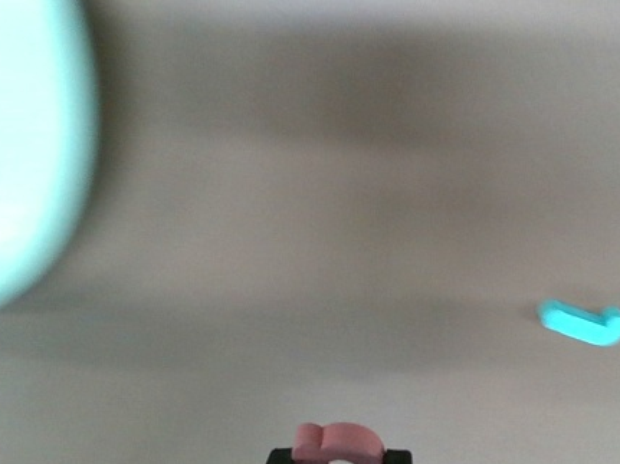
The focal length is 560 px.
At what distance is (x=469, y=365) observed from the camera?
222 millimetres

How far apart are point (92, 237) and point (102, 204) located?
1.5cm

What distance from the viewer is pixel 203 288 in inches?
8.58

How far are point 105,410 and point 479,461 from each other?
0.559 feet

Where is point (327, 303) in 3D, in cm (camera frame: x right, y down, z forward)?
(0.7, 2.8, 21.6)

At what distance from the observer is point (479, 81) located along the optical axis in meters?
0.175

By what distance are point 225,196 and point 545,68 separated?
0.375 ft

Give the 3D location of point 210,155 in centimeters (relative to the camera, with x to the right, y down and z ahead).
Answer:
(-3.3, -2.5, 19.5)

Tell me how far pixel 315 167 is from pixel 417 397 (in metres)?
0.109

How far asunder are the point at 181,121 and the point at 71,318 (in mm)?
96

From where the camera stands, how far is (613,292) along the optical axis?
0.659ft

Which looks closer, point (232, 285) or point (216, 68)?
point (216, 68)

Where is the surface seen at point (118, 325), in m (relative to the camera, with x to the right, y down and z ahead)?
(-0.075, 0.038, 0.229)

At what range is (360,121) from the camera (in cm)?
18.5

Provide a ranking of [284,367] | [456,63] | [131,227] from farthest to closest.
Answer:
1. [284,367]
2. [131,227]
3. [456,63]

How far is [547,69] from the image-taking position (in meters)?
0.171

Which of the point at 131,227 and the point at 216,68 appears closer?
the point at 216,68

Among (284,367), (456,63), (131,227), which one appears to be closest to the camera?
(456,63)

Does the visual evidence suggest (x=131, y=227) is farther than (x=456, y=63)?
Yes

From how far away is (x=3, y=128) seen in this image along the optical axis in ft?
0.627

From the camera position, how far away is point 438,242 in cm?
20.0

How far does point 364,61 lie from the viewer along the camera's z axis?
0.579ft

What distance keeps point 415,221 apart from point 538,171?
4.6 cm
